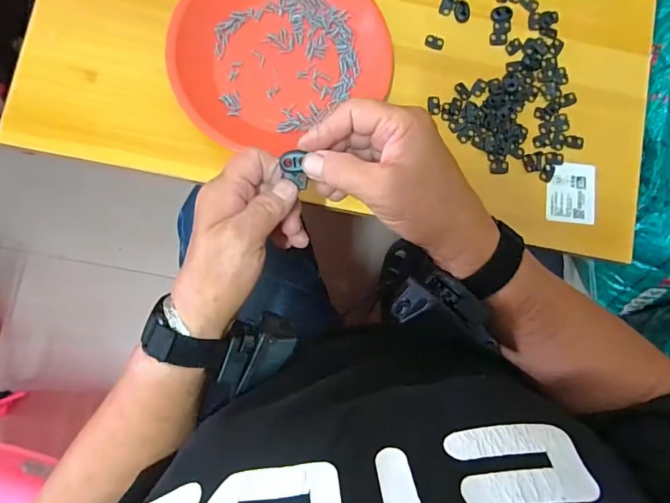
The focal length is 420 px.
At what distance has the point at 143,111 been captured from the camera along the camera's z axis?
0.397 metres

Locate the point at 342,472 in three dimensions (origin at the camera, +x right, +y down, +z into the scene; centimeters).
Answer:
(0.4, 10.5, 20.1)

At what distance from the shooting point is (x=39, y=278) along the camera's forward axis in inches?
33.48

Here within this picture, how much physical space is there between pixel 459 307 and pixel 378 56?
256mm

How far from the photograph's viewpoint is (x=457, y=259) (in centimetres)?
26.5

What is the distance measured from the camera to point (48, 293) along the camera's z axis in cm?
85.2

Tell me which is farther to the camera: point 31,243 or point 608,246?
point 31,243

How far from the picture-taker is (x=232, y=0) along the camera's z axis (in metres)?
0.390

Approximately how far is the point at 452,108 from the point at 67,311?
2.755 feet

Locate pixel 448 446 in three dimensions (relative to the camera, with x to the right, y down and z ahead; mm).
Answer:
(55, 94, 204)

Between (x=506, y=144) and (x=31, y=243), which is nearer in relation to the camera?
(x=506, y=144)

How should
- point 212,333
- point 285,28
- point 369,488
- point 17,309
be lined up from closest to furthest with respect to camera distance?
point 369,488 → point 212,333 → point 285,28 → point 17,309

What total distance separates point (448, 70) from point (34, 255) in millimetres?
856

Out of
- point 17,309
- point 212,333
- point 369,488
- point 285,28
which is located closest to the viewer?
point 369,488

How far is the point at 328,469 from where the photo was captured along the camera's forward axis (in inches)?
8.01

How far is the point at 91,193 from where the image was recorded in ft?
2.826

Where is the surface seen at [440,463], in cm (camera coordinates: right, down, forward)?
(4.9, 9.9, 19.7)

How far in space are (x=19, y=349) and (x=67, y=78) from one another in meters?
0.685

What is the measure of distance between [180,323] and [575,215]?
0.369 meters

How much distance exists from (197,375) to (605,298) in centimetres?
87.2

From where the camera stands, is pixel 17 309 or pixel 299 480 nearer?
pixel 299 480

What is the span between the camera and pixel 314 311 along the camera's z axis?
0.478m

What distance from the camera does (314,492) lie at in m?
0.194
